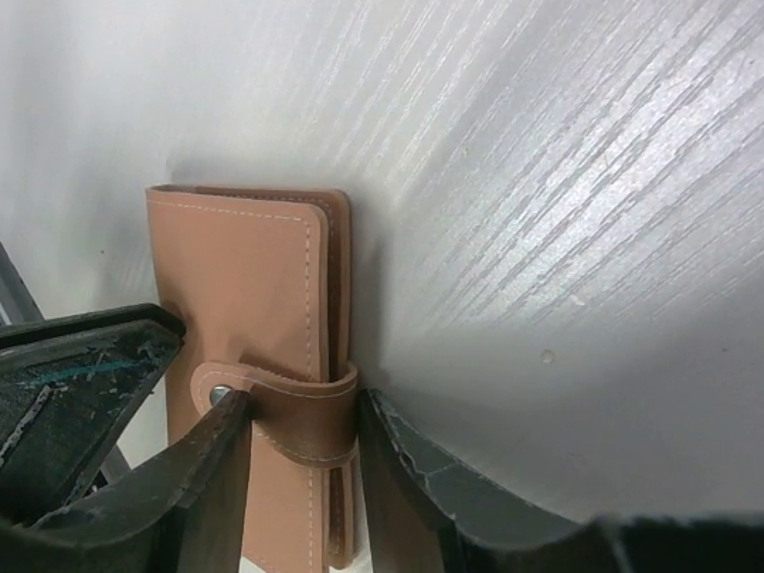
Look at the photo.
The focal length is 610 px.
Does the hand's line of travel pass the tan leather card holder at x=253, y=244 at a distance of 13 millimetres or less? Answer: nope
